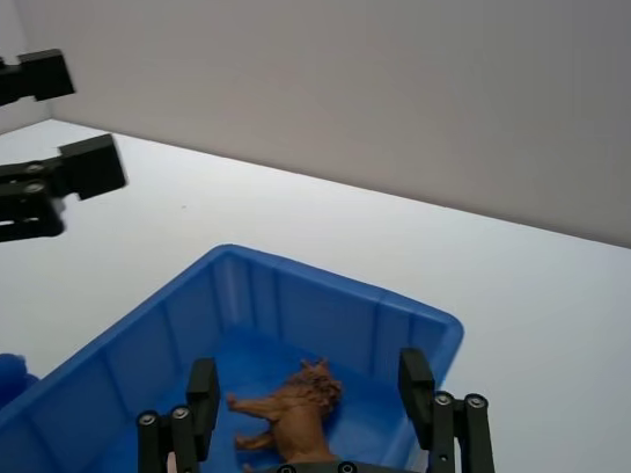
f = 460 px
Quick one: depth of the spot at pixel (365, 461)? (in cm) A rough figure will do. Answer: 26
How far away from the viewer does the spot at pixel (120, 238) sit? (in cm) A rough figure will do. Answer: 47
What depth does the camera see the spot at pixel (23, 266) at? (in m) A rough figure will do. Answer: 0.43
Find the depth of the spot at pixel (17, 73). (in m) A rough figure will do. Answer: 0.19
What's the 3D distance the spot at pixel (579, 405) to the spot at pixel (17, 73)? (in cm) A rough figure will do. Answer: 36
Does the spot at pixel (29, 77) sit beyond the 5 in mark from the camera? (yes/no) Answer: Yes
